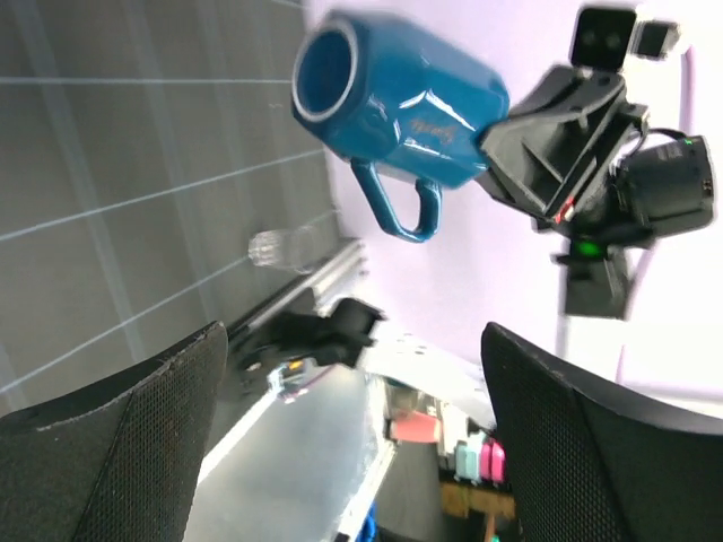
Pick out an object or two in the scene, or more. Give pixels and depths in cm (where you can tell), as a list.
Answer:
- clear glass (277,247)
- blue mug (394,107): 20.7 cm

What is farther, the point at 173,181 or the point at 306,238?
the point at 306,238

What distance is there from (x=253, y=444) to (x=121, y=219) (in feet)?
1.165

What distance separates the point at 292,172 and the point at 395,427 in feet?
2.361

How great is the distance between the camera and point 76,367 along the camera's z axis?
1.261 feet

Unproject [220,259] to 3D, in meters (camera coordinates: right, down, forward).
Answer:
(-0.175, -0.018, 0.546)

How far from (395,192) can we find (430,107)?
0.627 m

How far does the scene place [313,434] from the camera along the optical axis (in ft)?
2.509

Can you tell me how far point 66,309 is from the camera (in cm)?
37.4

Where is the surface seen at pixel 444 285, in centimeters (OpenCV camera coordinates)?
(16.2, 2.3, 87.8)

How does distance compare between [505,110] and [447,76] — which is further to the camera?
[505,110]

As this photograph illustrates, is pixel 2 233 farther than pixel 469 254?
No

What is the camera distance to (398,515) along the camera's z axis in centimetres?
350.6

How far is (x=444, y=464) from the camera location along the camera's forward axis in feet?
14.434

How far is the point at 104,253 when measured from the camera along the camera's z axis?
40.5 cm

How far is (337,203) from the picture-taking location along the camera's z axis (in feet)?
2.776

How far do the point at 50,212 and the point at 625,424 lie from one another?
1.390 ft

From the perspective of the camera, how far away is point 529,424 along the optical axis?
104 millimetres
